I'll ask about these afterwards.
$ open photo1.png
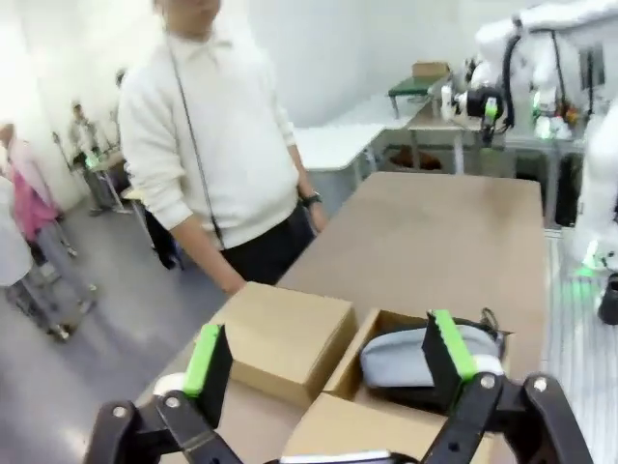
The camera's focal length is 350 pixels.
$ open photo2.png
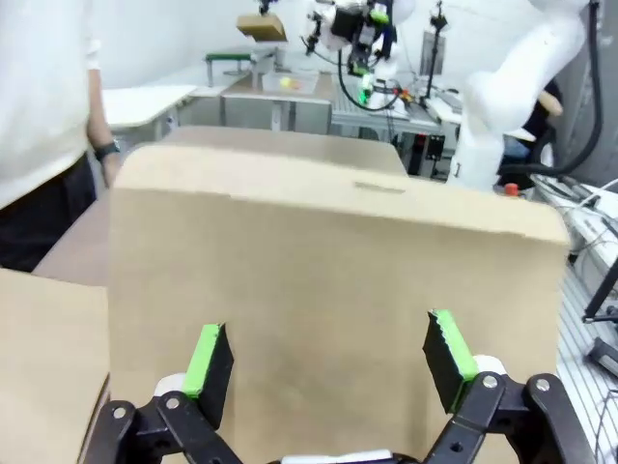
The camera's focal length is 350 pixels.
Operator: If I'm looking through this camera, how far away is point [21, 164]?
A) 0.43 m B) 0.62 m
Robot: A) 0.43 m
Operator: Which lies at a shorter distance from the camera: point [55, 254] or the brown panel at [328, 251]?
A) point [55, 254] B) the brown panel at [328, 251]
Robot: B) the brown panel at [328, 251]
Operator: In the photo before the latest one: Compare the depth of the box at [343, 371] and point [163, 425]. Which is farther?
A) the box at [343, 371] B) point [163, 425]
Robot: A) the box at [343, 371]
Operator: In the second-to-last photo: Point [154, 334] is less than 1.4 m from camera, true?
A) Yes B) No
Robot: B) No
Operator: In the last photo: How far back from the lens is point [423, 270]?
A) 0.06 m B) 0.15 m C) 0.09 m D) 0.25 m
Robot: B) 0.15 m
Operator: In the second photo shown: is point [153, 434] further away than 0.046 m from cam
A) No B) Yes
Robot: B) Yes
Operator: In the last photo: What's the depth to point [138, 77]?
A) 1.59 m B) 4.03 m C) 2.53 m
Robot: C) 2.53 m
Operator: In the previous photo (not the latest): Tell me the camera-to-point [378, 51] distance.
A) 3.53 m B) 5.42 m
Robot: A) 3.53 m
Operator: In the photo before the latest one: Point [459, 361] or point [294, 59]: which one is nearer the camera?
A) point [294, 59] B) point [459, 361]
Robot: B) point [459, 361]
